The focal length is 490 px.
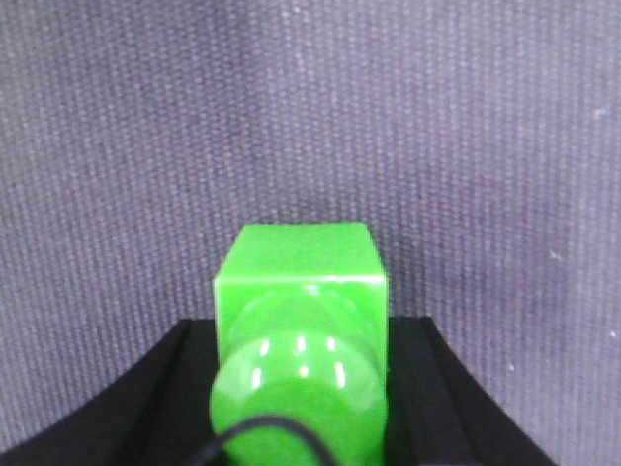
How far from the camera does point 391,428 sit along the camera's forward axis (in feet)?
0.265

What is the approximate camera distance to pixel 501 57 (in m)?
0.115

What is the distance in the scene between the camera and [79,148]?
0.424 ft

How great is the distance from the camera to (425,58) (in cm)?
11.6

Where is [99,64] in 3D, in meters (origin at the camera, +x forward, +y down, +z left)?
(0.123, -0.043, 0.054)

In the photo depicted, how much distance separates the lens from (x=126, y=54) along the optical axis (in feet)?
0.399

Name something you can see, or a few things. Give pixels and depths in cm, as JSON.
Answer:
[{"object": "grey belt", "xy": [141, 144], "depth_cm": 12.8}]

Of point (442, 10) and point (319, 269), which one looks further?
point (442, 10)

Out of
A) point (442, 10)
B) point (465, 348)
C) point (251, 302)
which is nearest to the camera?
point (251, 302)

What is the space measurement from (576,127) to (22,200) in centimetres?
14.6

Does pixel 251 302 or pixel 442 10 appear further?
pixel 442 10

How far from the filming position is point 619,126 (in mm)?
116

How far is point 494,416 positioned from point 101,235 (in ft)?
0.354

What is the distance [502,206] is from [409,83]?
0.039m

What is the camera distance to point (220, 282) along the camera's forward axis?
8.7 cm

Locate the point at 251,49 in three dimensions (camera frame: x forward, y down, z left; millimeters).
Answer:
(118, -45, 14)

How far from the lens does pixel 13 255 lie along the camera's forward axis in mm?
139

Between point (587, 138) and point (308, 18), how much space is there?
0.073 meters
